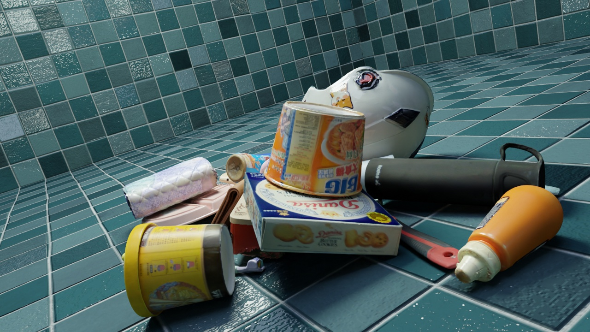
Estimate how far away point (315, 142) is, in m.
0.570
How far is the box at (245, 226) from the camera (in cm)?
68.3
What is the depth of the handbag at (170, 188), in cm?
94.3
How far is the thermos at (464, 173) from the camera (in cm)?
62.8
